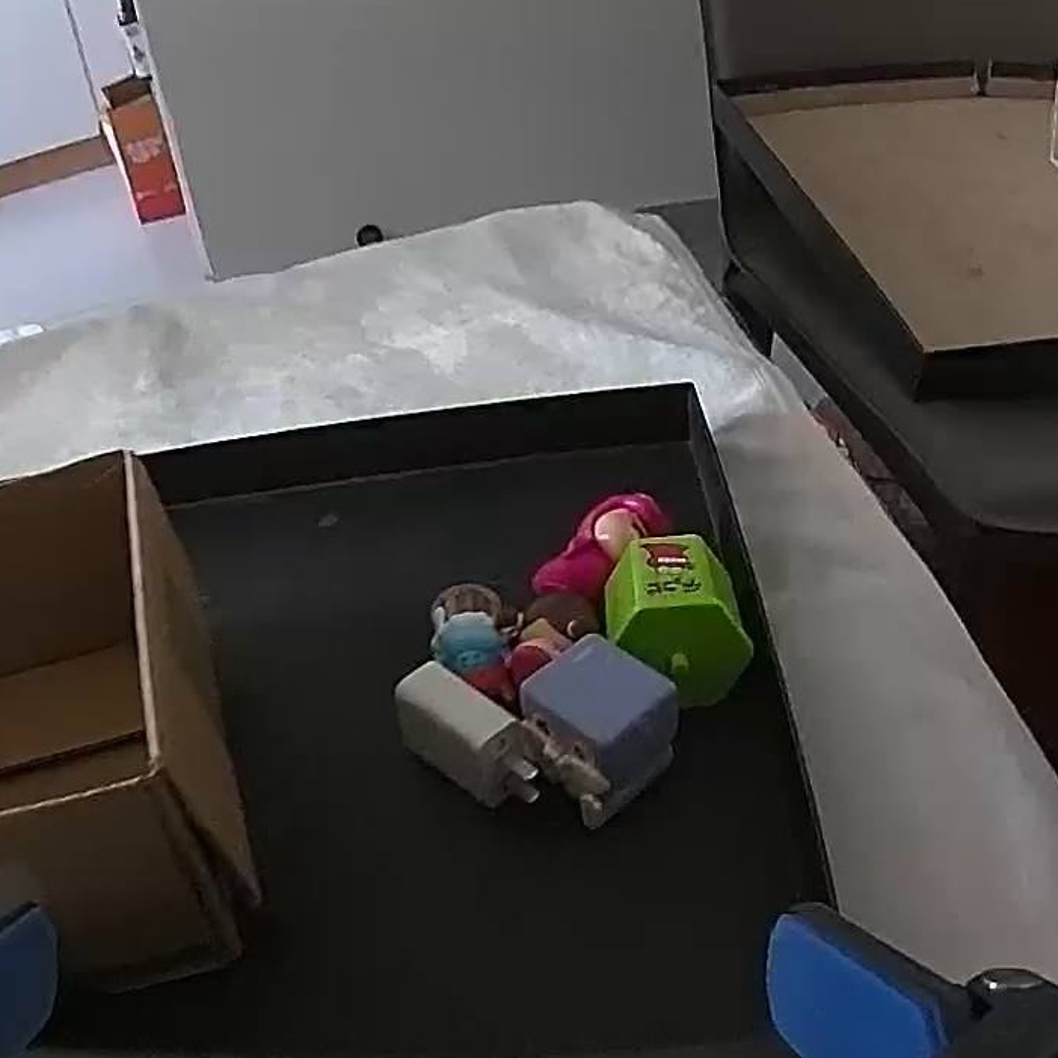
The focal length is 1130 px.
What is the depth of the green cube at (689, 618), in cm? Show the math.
True span ≈ 6.0 cm
Endpoints: (620, 558), (745, 667)
Span in the image = √((745 - 620)² + (667 - 558)²) = 166 px
Distance = focal length × true span / span in the image = 1130 × 6.0 / 166 = 40.8 cm
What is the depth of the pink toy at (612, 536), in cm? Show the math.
True span ≈ 5.3 cm
Endpoints: (560, 589), (651, 498)
Span in the image = √((651 - 560)² + (589 - 498)²) = 129 px
Distance = focal length × true span / span in the image = 1130 × 5.3 / 129 = 46.4 cm
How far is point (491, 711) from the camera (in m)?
0.374
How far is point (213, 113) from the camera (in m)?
1.464
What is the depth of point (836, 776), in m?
0.361
